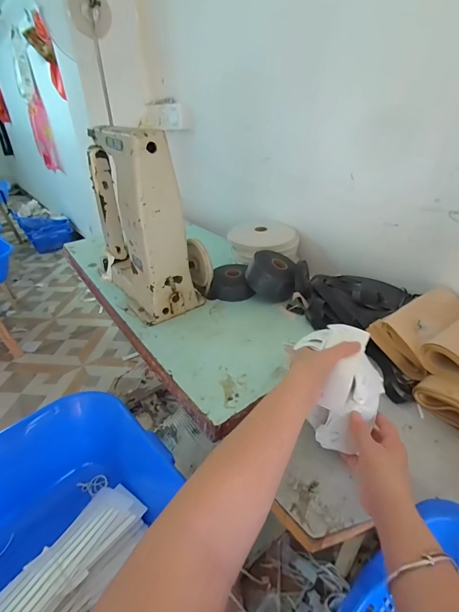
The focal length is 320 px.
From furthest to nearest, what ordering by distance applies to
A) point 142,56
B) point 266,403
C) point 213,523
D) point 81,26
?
point 142,56 → point 81,26 → point 266,403 → point 213,523

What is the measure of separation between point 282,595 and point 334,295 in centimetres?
84.6

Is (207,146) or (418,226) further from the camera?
(207,146)

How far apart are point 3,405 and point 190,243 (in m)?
1.35

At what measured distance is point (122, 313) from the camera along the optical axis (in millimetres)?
798

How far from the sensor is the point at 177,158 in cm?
122.2

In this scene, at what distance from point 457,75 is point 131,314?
806 millimetres

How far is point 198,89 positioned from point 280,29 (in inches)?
14.21

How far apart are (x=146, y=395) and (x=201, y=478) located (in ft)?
3.96

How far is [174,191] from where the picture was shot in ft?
2.19

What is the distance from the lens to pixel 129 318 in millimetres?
774

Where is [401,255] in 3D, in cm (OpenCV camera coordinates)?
(41.3, -12.2, 76.2)

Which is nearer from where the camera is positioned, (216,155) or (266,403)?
(266,403)

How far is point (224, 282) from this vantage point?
2.638ft

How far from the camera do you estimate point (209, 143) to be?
1.25 metres

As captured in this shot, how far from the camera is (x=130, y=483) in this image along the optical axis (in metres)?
0.73

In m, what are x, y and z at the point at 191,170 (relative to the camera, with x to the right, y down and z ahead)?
(-0.155, -0.549, 1.271)

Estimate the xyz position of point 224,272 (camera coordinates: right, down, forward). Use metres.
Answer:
(-0.013, -0.091, 0.841)

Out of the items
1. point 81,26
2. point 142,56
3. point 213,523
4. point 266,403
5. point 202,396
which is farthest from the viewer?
point 142,56

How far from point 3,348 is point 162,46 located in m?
1.74

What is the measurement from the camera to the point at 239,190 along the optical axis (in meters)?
1.36

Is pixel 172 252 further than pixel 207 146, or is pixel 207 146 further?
pixel 207 146

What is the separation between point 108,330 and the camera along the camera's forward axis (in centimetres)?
188.6
